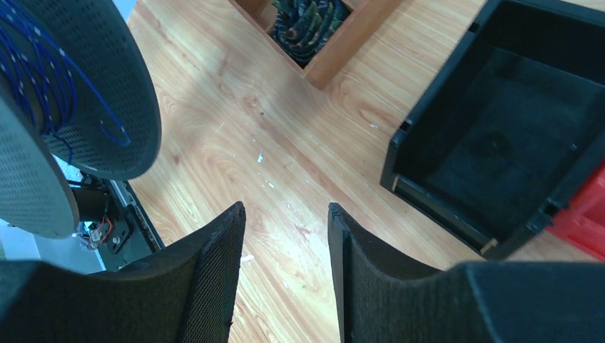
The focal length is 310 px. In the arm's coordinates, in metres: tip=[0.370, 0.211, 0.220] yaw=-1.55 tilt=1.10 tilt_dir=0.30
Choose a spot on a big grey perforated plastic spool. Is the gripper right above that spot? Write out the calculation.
Big grey perforated plastic spool: at (38, 207)
Going straight down, the gripper lands at: (387, 215)
Error right in the picture ≈ -0.127 m
Error up in the picture ≈ 0.002 m
Picture right, in the arm's axes = (cos(yaw), sin(yaw)) = (cos(-1.55), sin(-1.55)) = (0.021, -1.000)
Picture up, in the arm's axes = (-sin(yaw), cos(yaw)) = (1.000, 0.021)
Move = error right × picture right + error up × picture up = -0.127 × (0.021, -1.000) + 0.002 × (1.000, 0.021) = (-0.001, 0.127) m
Target = tip + move = (0.370, 0.211) + (-0.001, 0.127) = (0.369, 0.338) m
Distance to move = √((-0.001)² + 0.127²) = 0.127 m
Lined up (within 0.02 m)? 0.127 ≥ 0.02, so no
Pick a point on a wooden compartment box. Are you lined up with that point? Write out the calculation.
Wooden compartment box: at (349, 39)
Going straight down, the gripper lands at: (387, 215)
Error right in the picture ≈ -0.024 m
Error up in the picture ≈ 0.194 m
Picture right, in the arm's axes = (cos(yaw), sin(yaw)) = (cos(-1.55), sin(-1.55)) = (0.021, -1.000)
Picture up, in the arm's axes = (-sin(yaw), cos(yaw)) = (1.000, 0.021)
Move = error right × picture right + error up × picture up = -0.024 × (0.021, -1.000) + 0.194 × (1.000, 0.021) = (0.193, 0.028) m
Target = tip + move = (0.370, 0.211) + (0.193, 0.028) = (0.563, 0.239) m
Distance to move = √(0.193² + 0.028²) = 0.195 m
Lined up (within 0.02 m)? 0.195 ≥ 0.02, so no
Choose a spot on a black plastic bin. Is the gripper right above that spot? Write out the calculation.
Black plastic bin: at (496, 149)
Going straight down, the gripper lands at: (387, 215)
Error right in the picture ≈ 0.105 m
Error up in the picture ≈ 0.060 m
Picture right, in the arm's axes = (cos(yaw), sin(yaw)) = (cos(-1.55), sin(-1.55)) = (0.021, -1.000)
Picture up, in the arm's axes = (-sin(yaw), cos(yaw)) = (1.000, 0.021)
Move = error right × picture right + error up × picture up = 0.105 × (0.021, -1.000) + 0.060 × (1.000, 0.021) = (0.062, -0.104) m
Target = tip + move = (0.370, 0.211) + (0.062, -0.104) = (0.432, 0.107) m
Distance to move = √(0.062² + (-0.104)²) = 0.121 m
Lined up (within 0.02 m)? 0.121 ≥ 0.02, so no
